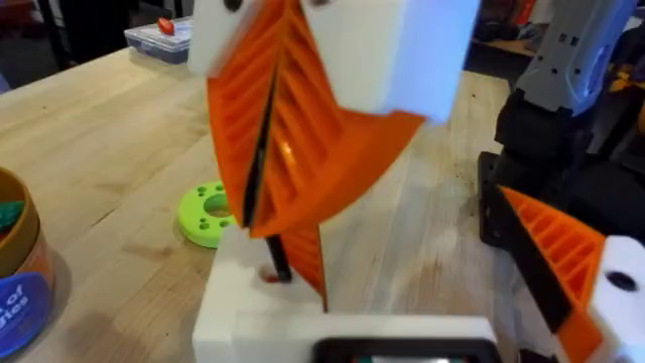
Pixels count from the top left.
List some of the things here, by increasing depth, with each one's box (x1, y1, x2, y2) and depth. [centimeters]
small red object: [259, 266, 279, 283]; 12.6 cm
green plastic ring: [177, 182, 236, 248]; 37.0 cm
clear plastic case: [124, 17, 192, 65]; 70.5 cm
small red object: [157, 17, 174, 35]; 73.4 cm

